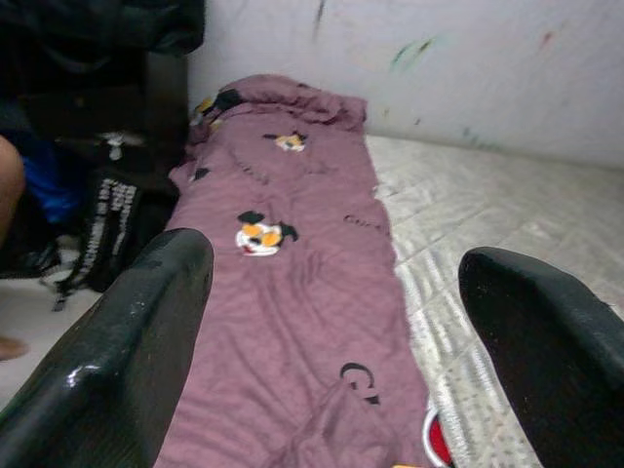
- Estimate depth: pixel <97, 304>. Answer in millimeters.
- 66 millimeters.
- Estimate depth: pixel <365, 175>. Answer in millimeters.
- 1015 millimeters.
- Estimate depth: pixel <260, 97>. Answer in millimeters.
- 1230 millimeters.
- Estimate depth: pixel <139, 178>. Answer in millimeters.
- 1019 millimeters.
